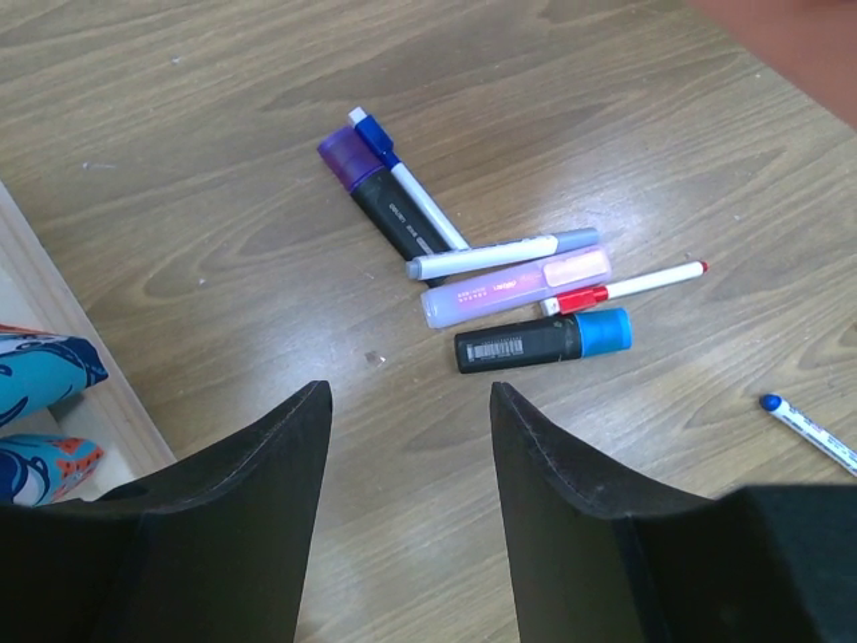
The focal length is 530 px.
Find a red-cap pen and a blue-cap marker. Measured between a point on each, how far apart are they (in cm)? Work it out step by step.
Red-cap pen: at (579, 300), depth ~ 31.6 cm
Blue-cap marker: at (370, 130), depth ~ 30.8 cm
Offset in the image plane ~ 16.0 cm
Depth offset = 31.6 - 30.8 = 0.8 cm
Distance = sqrt(offset in the image plane**2 + depth offset**2) = sqrt(16.0**2 + 0.8**2) = 16.0 cm
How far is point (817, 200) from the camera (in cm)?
35.6
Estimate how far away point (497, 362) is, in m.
0.31
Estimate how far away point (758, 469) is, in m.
0.34
